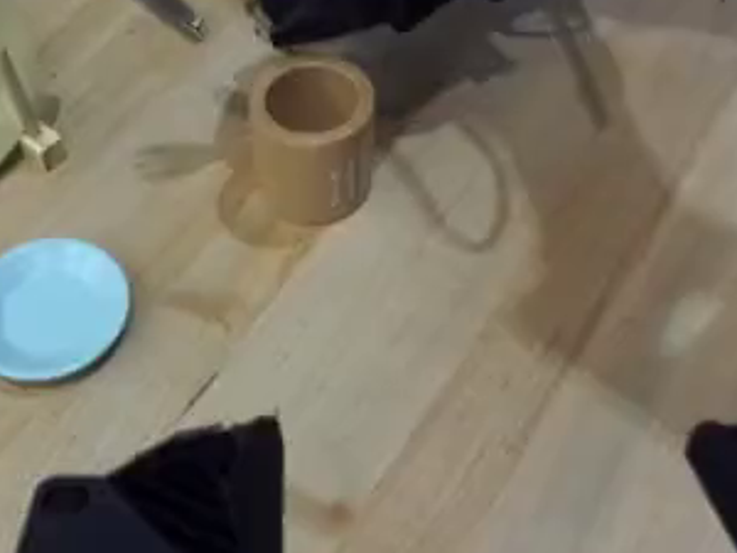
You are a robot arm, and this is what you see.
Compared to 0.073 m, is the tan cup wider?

no

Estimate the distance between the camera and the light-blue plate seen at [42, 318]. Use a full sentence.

From where the picture was taken, the light-blue plate seen at [42, 318] is about 0.429 m away.

